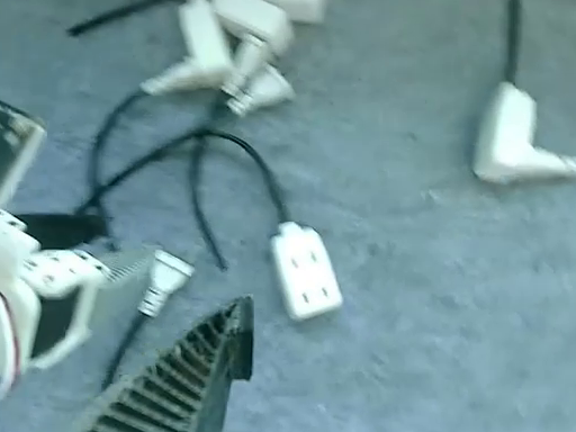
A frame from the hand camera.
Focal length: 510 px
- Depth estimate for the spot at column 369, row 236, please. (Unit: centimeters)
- 31.1 centimeters.
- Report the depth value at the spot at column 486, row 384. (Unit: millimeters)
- 290 millimeters.
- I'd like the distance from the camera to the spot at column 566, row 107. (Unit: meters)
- 0.317 meters.
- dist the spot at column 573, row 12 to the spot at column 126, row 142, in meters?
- 0.303 meters.
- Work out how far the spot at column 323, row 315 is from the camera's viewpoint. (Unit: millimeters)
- 305 millimeters.
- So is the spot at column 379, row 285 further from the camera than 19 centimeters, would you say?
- Yep.
